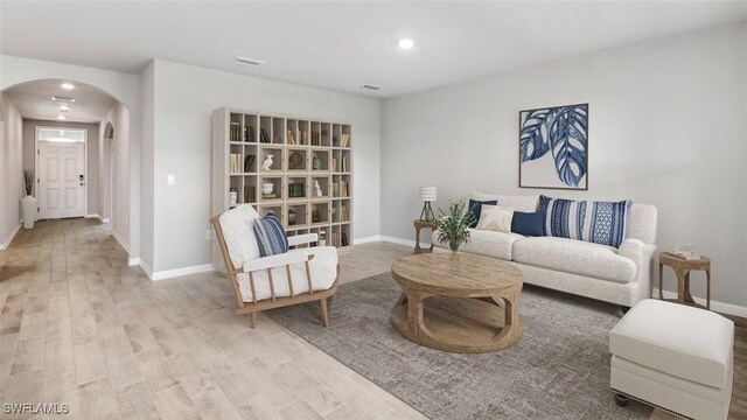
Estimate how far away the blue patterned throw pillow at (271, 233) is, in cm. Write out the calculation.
Edges: (269, 210), (281, 253)
True span ≈ 37.2 cm
Span in the image = sqrt((281 - 269)^2 + (253 - 210)^2) = 45 px
Focal length ≈ 380 px
Depth = focal length * true span / span in the image = 380 * 37.2 / 45 = 314.1 cm
